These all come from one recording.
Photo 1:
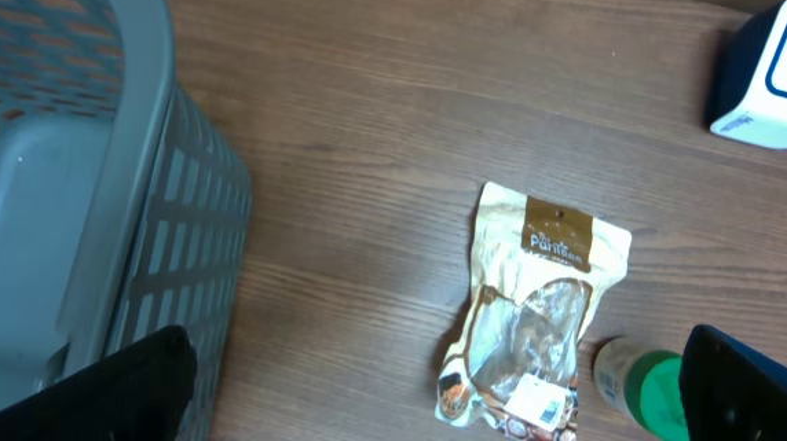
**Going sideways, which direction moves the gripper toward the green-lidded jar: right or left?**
Right.

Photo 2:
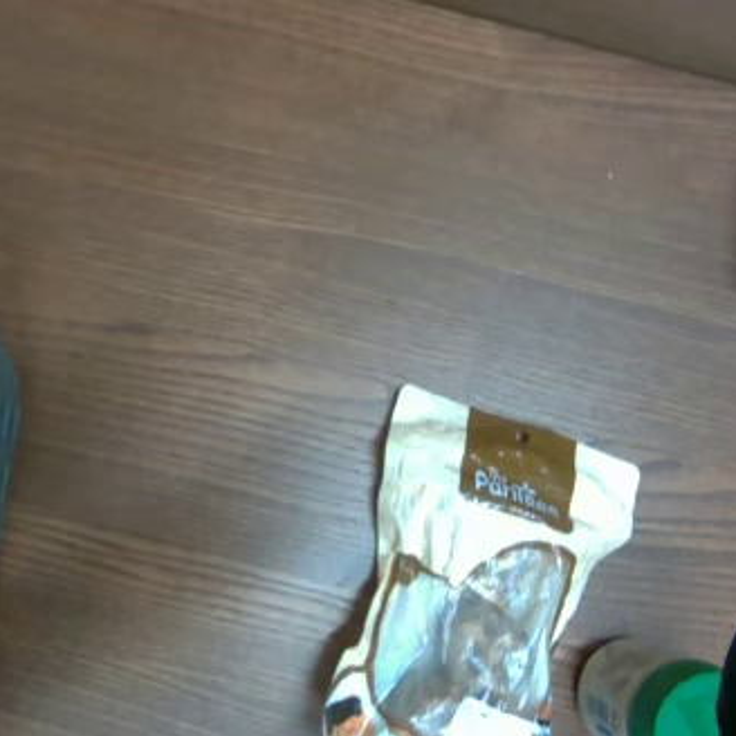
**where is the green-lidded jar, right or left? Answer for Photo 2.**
Right.

